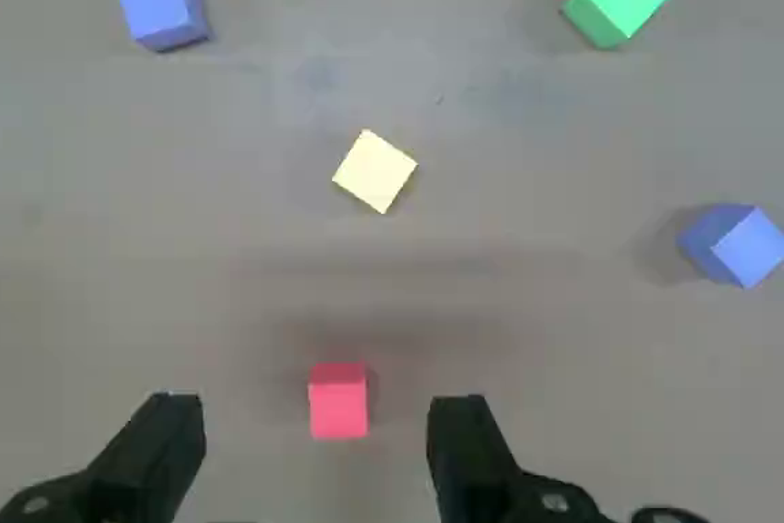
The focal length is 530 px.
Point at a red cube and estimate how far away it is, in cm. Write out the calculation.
Location: (338, 401)
Edges: (338, 362), (338, 439)
Size in pixels = 439 - 362 = 77 px
Real size ≈ 8.1 cm
Distance from the camera = focal length · real size / size in pixels = 530 · 8.1 / 77 = 55.8 cm
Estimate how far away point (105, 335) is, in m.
0.610
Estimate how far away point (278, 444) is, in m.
0.627
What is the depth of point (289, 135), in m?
0.568
